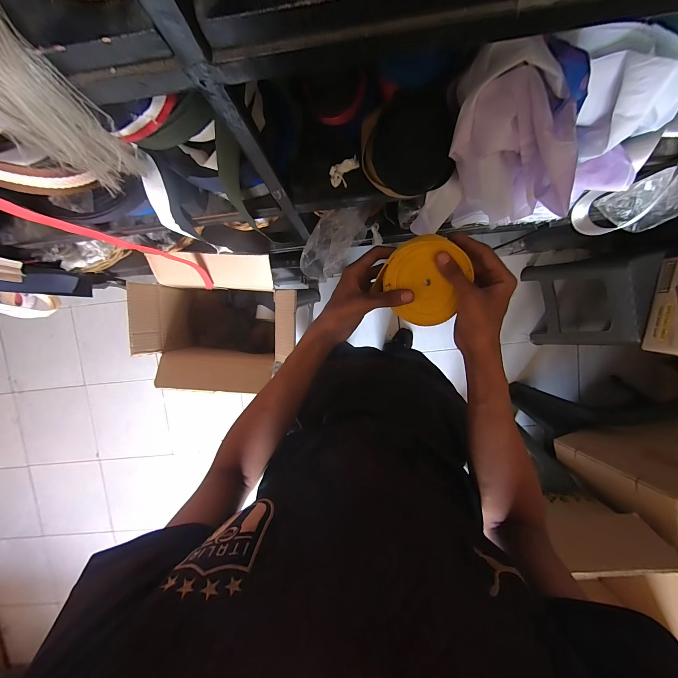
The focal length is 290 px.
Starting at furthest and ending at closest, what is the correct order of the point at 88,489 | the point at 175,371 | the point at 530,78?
the point at 88,489, the point at 175,371, the point at 530,78

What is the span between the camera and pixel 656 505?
72.3 cm

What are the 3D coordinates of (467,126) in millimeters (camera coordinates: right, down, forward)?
(138, -226, 309)

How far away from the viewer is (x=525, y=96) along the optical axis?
0.925 feet

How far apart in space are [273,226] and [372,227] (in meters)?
0.217

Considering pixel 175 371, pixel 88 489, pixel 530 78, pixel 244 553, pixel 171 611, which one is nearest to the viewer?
pixel 171 611

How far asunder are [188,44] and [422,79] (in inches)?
11.70

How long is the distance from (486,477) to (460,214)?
0.385 m

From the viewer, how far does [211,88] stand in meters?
0.196

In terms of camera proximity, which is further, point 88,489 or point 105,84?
point 88,489

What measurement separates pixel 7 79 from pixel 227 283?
0.556 m

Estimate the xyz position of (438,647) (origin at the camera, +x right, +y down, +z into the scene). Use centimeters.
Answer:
(5.3, 16.4, 15.4)

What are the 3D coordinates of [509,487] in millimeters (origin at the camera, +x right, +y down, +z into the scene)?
(201, 175, 341)

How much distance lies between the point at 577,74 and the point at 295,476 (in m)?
0.520

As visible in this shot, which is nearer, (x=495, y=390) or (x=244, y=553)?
(x=244, y=553)

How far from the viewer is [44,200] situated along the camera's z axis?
33.8cm

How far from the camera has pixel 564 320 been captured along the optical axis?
1254mm

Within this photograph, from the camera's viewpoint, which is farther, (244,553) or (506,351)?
(506,351)

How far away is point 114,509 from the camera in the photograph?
4.992 feet

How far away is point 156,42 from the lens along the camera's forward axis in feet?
0.541

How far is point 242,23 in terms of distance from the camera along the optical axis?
16.2 cm

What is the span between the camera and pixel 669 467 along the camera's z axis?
772 millimetres

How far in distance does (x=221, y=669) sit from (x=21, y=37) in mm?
354
